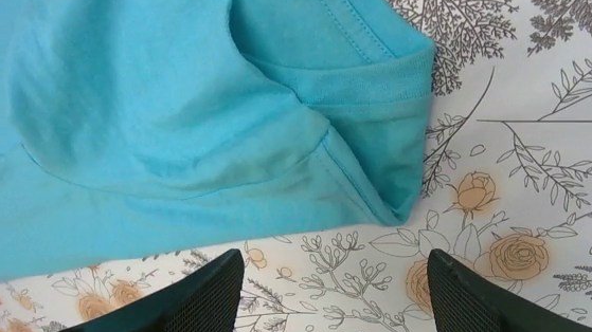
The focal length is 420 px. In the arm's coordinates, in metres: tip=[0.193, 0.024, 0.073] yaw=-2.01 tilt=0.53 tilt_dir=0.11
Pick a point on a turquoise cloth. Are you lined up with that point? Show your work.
Turquoise cloth: pixel (209, 94)
Where the gripper would land: (364, 208)
Gap right in the picture ≈ -0.077 m
Gap up in the picture ≈ 0.047 m
Picture right, in the arm's axes = (cos(yaw), sin(yaw)) = (cos(-2.01), sin(-2.01)) = (-0.425, -0.905)
Picture up, in the arm's axes = (-sin(yaw), cos(yaw)) = (0.905, -0.425)
Move = gap right * picture right + gap up * picture up = -0.077 * (-0.425, -0.905) + 0.047 * (0.905, -0.425) = (0.075, 0.050) m
Target = tip + move = (0.193, 0.024) + (0.075, 0.050) = (0.268, 0.074) m
Length of the move = sqrt(0.075^2 + 0.050^2) = 0.090 m
Lined up (within 0.02 m)? 0.090 >= 0.02, so no
